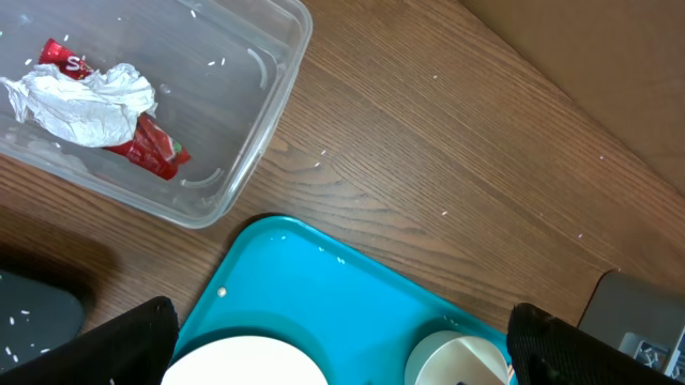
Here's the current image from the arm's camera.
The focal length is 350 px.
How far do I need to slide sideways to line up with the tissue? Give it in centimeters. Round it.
left: 19

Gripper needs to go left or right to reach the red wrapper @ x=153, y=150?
left

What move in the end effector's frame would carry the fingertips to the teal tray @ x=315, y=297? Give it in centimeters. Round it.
left: 3, down: 19, forward: 21

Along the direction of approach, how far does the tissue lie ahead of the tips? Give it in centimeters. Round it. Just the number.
19

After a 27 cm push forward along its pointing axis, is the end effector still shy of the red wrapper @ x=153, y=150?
No

